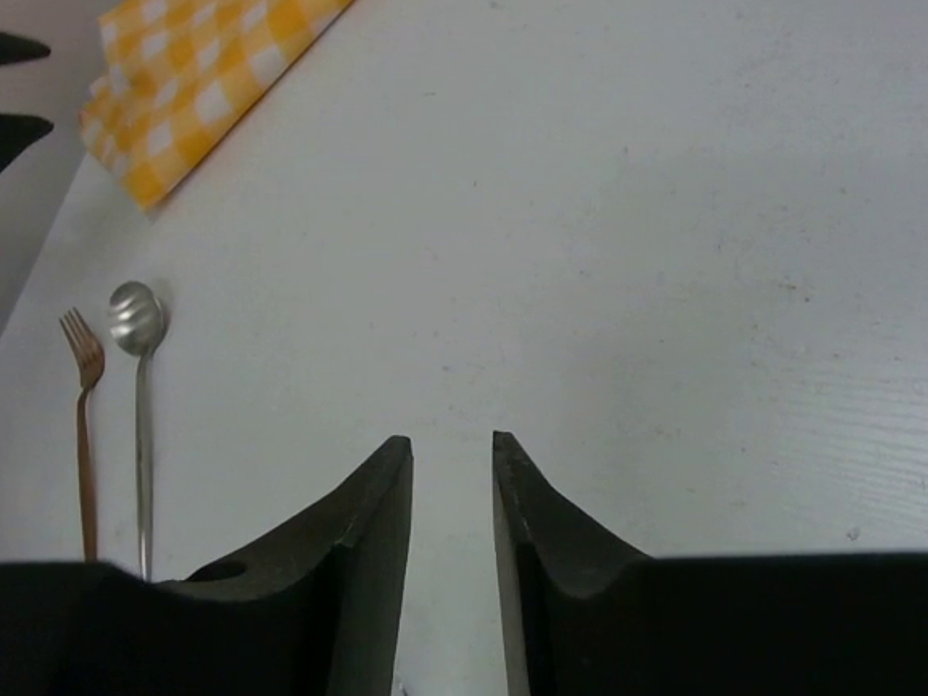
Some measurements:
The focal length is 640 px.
[request] I want a half-size crop that excludes the spoon at column 139, row 319. Which half do I discard, left or right?
[reply] Left.
[request] Swinging the camera left or right: which one points it more away from the fork at column 89, row 353?
[reply] Right.
[request] Where should a robot be, left or right of the spoon at column 139, row 319, to pull it away from the side edge of the picture it's nearest?
[reply] Right.
